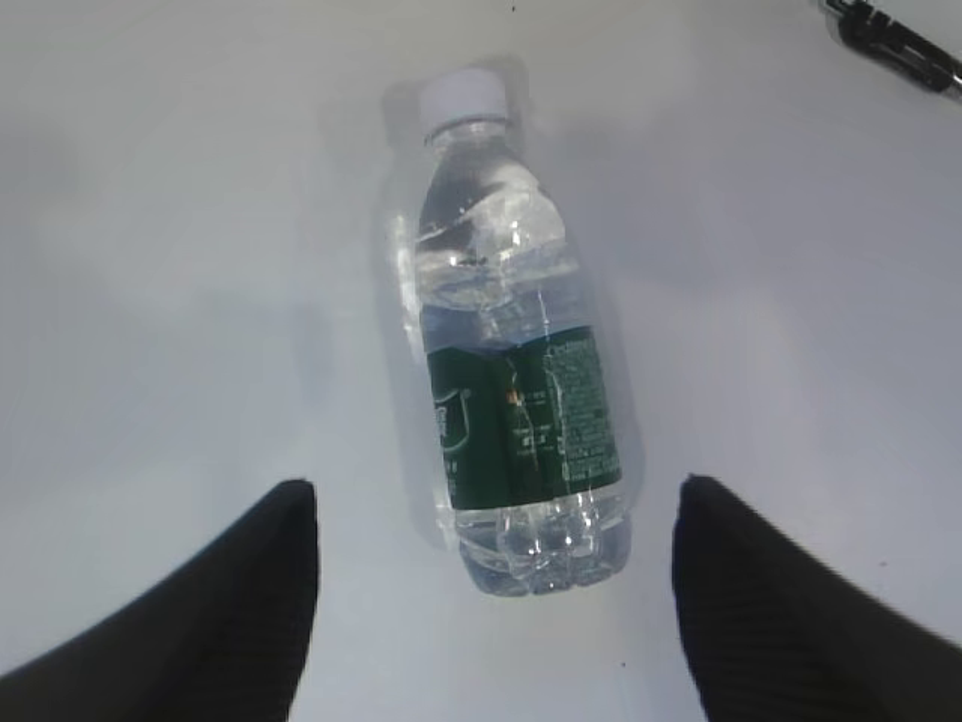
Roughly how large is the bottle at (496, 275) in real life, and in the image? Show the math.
True size ≈ 17.7 cm
Endpoints: (459, 72), (554, 589)
Size in the image = √((554 - 459)² + (589 - 72)²) = 526 px
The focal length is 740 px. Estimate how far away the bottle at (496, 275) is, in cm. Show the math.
Distance = focal length × true size / size in the image = 740 × 17.7 / 526 = 24.9 cm
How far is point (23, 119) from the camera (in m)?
0.300
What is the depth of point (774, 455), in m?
0.290
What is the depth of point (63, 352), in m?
0.294
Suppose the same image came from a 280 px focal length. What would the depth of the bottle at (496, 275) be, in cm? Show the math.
Distance = focal length × true size / size in the image = 280 × 17.7 / 526 = 9.4 cm
